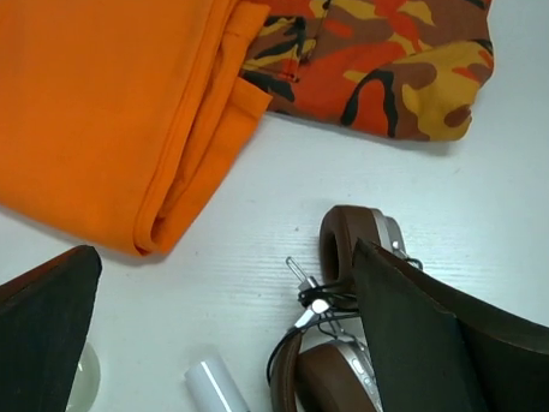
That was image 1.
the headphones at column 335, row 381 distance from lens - 29.4 cm.
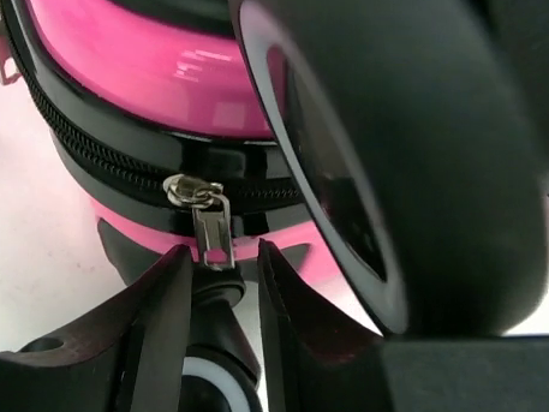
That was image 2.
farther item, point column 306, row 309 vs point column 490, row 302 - Point column 306, row 309.
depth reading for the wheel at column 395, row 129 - 5.8 cm.
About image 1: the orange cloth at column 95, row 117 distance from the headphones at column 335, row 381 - 30.0 cm.
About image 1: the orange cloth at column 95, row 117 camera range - 41.8 cm.
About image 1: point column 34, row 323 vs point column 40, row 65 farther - Point column 40, row 65.
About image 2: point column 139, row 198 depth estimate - 13.0 cm.
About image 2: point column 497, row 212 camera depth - 5.9 cm.
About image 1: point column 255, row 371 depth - 36.3 cm.
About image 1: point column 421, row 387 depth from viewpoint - 9.8 cm.
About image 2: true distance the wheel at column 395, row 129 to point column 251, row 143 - 5.9 cm.
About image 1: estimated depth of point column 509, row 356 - 6.6 cm.
